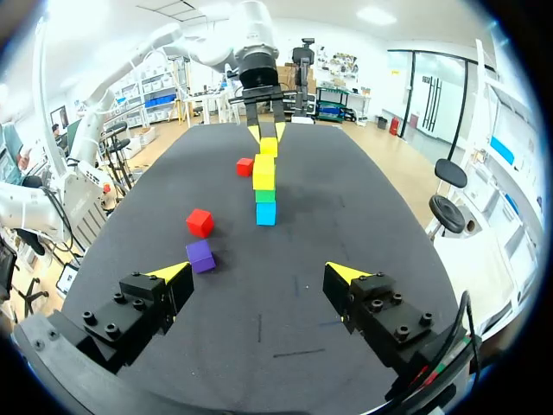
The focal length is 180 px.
[request] Check whether the distance from the camera to point <172, 74> exceeds 8 metres.
1. No
2. Yes
[reply] 1.
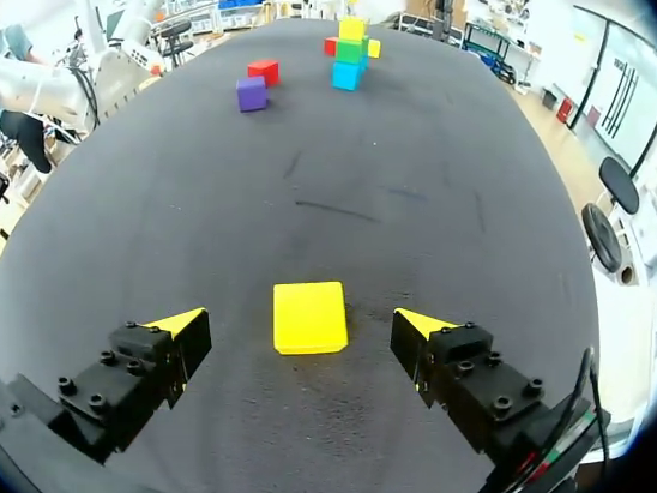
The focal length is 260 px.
[request] Check whether the distance from the camera to point <402, 139> exceeds 0.4 metres.
1. No
2. Yes
[reply] 1.
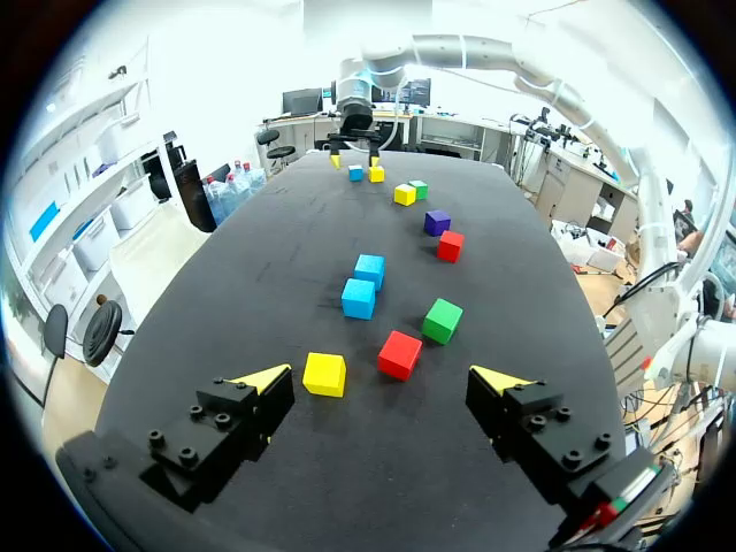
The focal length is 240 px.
[request] Check whether the distance from the camera to point <229, 144> exceeds 3.6 metres.
1. No
2. Yes
[reply] 1.
